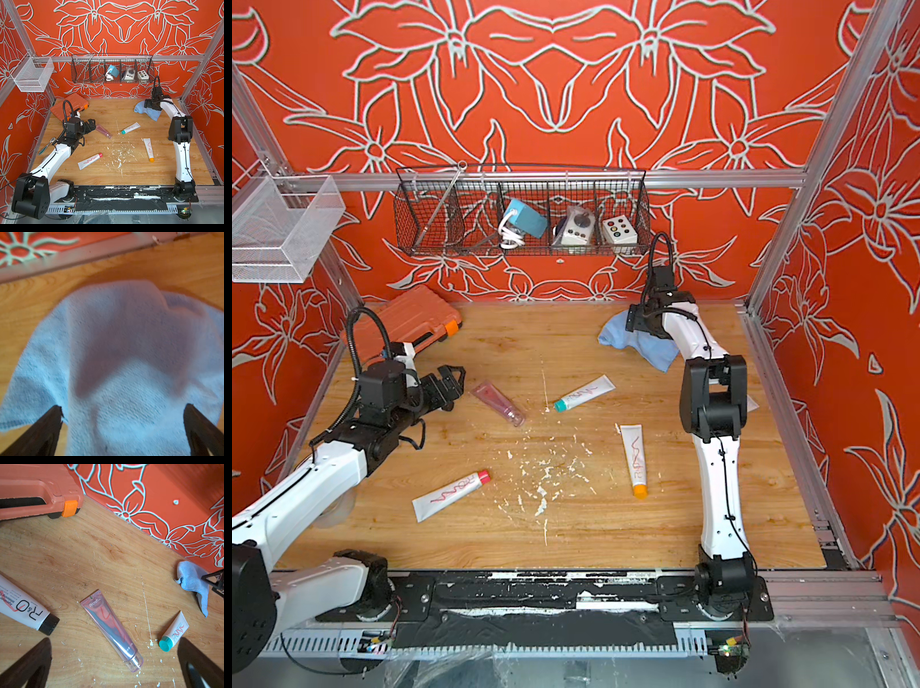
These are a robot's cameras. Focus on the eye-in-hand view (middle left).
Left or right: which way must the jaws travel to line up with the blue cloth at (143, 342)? right
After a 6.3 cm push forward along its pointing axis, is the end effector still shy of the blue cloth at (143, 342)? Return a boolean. false
